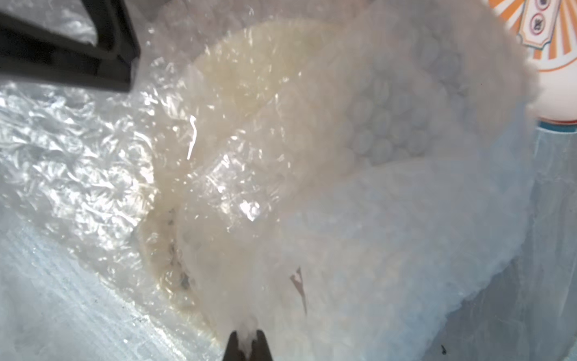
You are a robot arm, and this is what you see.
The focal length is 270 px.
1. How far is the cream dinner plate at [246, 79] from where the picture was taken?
Maybe 13.5 cm.
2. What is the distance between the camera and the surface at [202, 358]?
Roughly 14.5 cm.
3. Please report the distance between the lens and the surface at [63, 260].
The depth is 11.6 cm.
